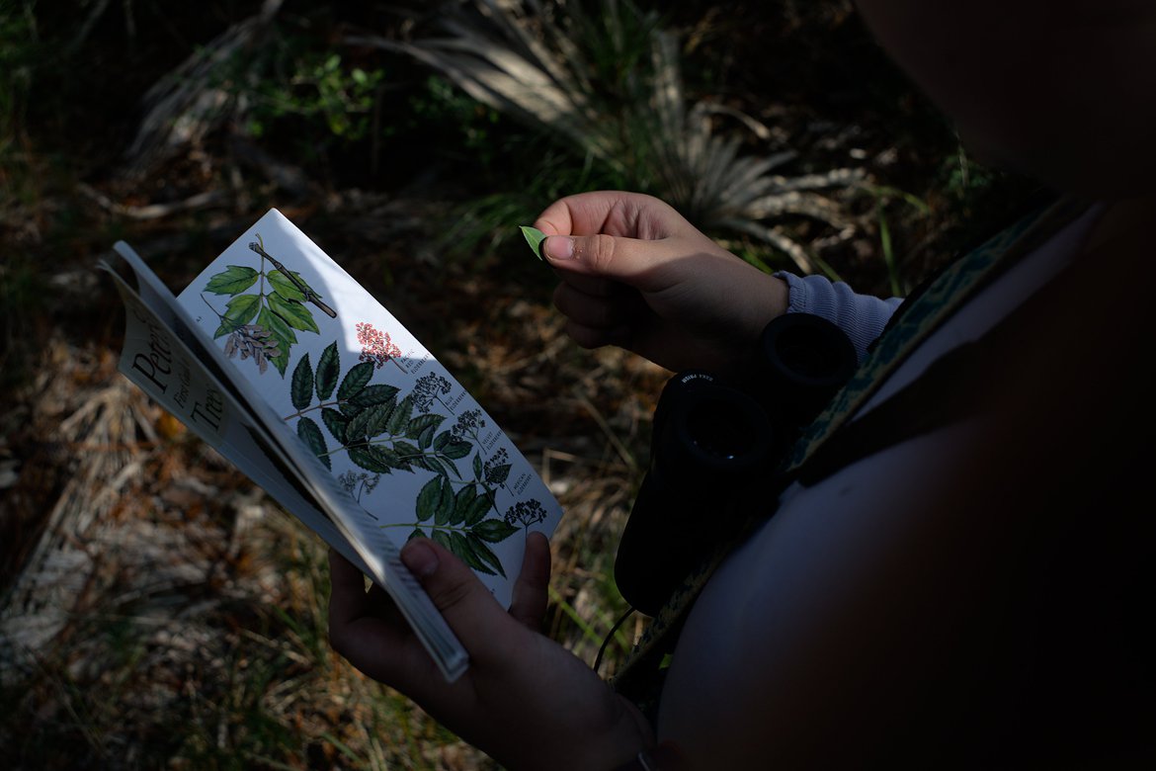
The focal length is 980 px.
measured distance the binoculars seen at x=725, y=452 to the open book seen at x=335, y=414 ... 15.7 centimeters
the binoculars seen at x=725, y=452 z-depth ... 35.8 centimeters
